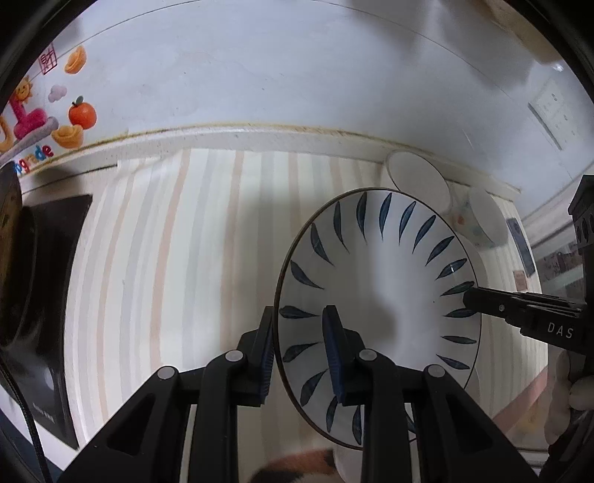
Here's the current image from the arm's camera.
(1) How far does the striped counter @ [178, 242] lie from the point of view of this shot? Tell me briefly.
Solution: Roughly 23.9 cm.
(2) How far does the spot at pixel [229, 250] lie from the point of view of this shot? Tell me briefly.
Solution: Roughly 24.7 cm.
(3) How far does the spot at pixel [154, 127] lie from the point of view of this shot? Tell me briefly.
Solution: Roughly 24.2 cm.
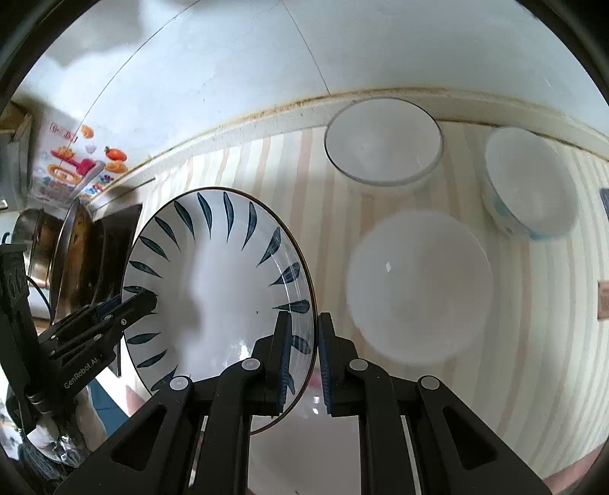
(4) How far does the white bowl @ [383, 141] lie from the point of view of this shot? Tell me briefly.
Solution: Roughly 21.7 cm.
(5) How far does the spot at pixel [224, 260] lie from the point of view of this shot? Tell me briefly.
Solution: Roughly 16.3 cm.
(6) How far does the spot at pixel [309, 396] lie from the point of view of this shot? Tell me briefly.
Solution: Roughly 20.9 cm.
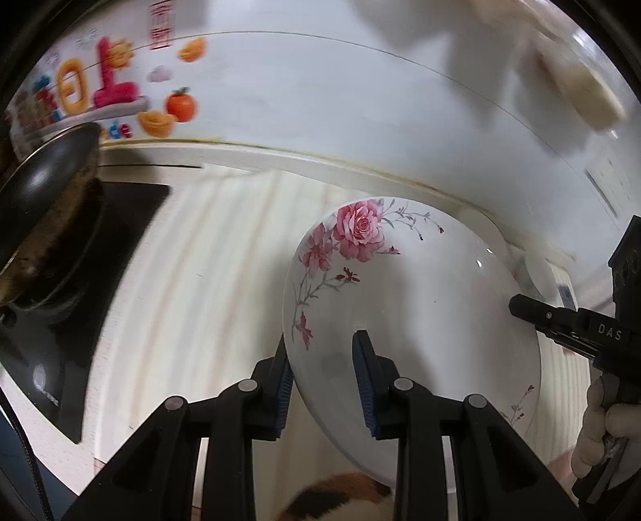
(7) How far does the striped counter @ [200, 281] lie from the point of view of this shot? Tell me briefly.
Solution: Roughly 28.1 cm.
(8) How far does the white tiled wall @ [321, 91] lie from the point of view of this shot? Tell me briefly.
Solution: Roughly 26.9 cm.
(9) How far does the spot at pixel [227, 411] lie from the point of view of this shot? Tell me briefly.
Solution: Roughly 6.1 cm.
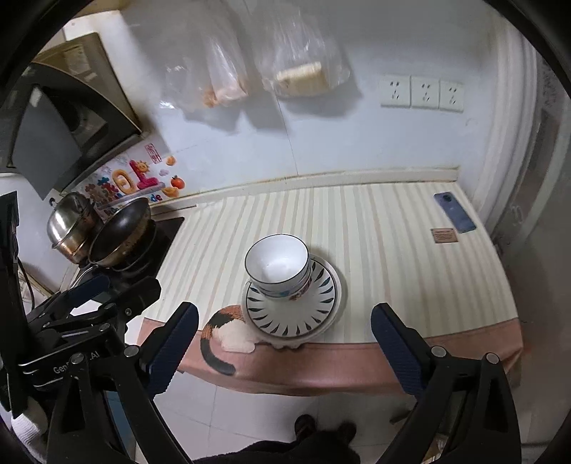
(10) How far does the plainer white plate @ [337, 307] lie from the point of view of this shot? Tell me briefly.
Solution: Roughly 37.1 cm.
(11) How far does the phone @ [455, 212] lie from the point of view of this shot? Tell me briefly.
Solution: Roughly 45.8 cm.
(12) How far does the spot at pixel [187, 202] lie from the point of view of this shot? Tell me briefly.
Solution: Roughly 76.5 cm.
